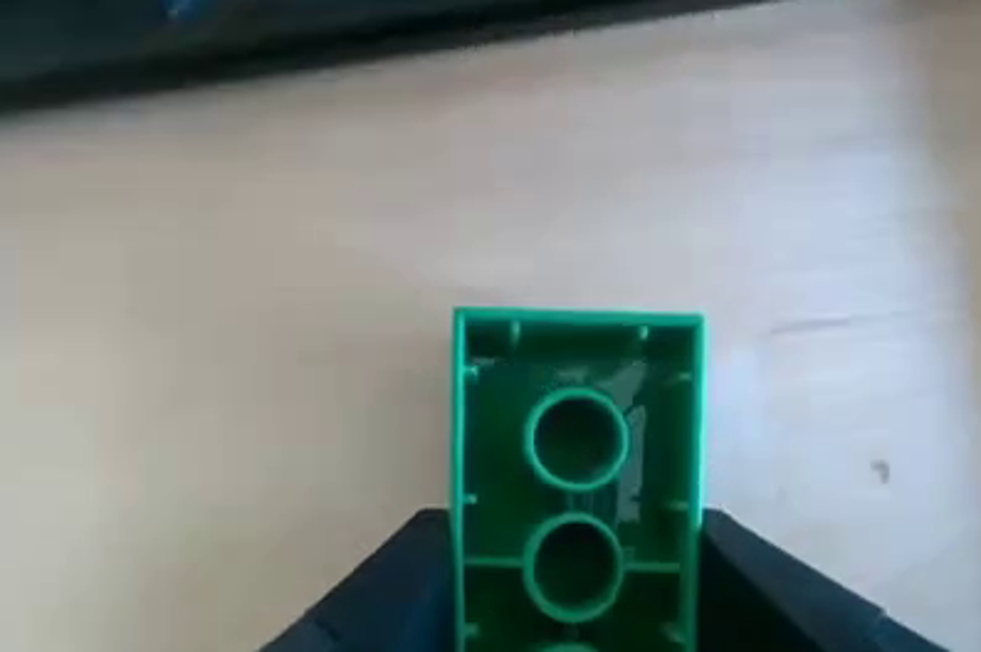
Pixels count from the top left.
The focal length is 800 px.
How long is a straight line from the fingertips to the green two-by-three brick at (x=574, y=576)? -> 1.5 cm.
